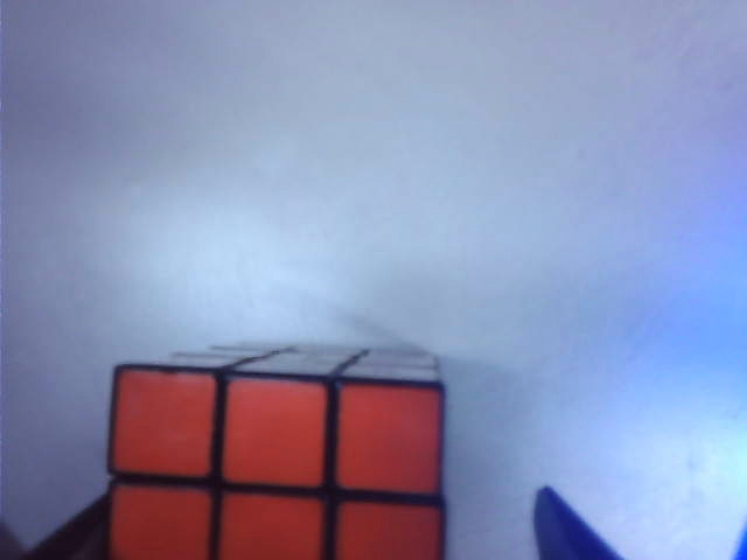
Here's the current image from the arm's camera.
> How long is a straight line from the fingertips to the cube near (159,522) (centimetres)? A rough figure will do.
3 cm
